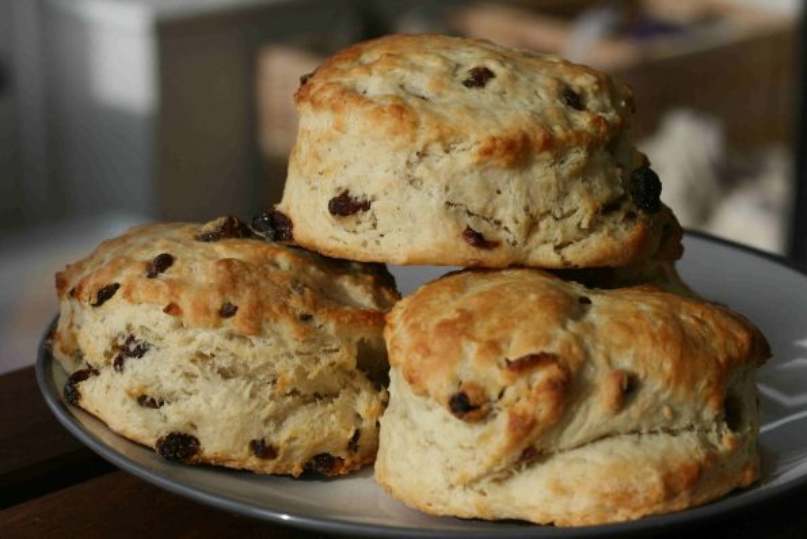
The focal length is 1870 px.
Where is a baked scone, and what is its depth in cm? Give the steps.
Position in the image: (471, 160)
Opposite edges: (297, 136), (658, 188)
Size in pixels = sqrt((658 - 297)^2 + (188 - 136)^2) = 365 px
Physical size: about 6.7 cm
Distance = focal length * physical size / size in pixels = 1870 * 6.7 / 365 = 34.3 cm
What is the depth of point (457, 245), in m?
0.336
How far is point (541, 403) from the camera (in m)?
0.305
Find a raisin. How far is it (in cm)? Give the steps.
Position in the image: (223, 230)
Opposite edges: (194, 236), (250, 228)
Size in pixels = sqrt((250 - 194)^2 + (236 - 228)^2) = 57 px
Physical size: about 1.1 cm
Distance = focal length * physical size / size in pixels = 1870 * 1.1 / 57 = 36.1 cm
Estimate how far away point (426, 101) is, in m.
0.342
